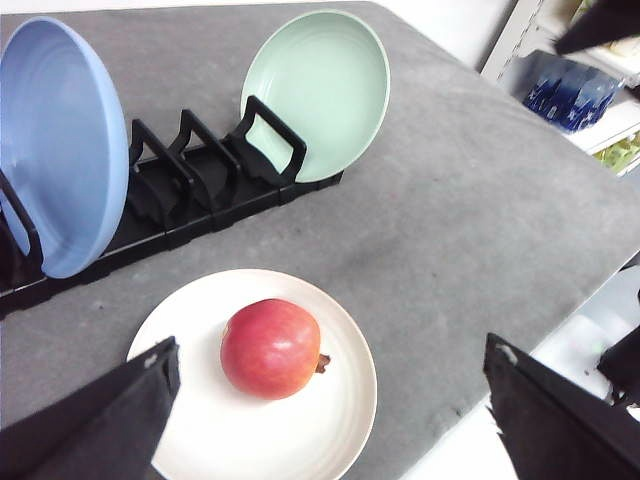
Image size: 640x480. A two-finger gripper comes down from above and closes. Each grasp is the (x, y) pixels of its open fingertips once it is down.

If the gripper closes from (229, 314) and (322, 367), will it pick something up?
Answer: Yes

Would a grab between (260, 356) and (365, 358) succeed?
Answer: No

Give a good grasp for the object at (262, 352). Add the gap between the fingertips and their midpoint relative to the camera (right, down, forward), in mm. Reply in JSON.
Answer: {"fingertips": [[217, 333], [321, 365]], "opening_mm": 90, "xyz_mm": [-52, 91, 375]}

